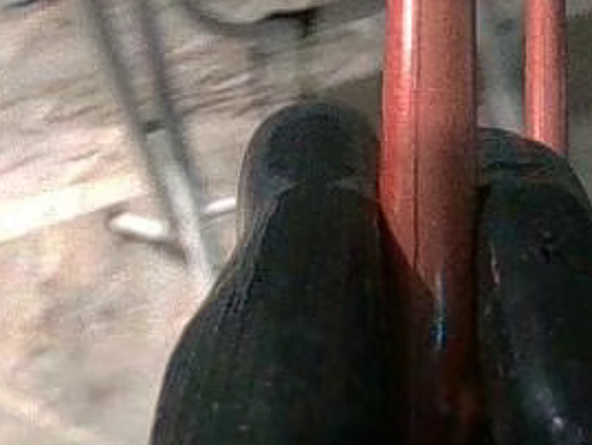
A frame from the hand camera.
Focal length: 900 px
* **the spot at pixel x=82, y=342 camera range:** 1.093 meters
* **depth to the spot at pixel x=401, y=150:** 0.076 meters
* **the spot at pixel x=472, y=261 to the spot at pixel x=502, y=164 straight line:** 0.010 meters
* **estimated depth of the spot at pixel x=313, y=225:** 0.070 meters
* **depth at the spot at pixel x=472, y=261:** 0.073 meters
* **the spot at pixel x=82, y=342 to the spot at pixel x=397, y=80 straight line:** 1.058 meters
* **depth of the spot at pixel x=467, y=324:** 0.072 meters
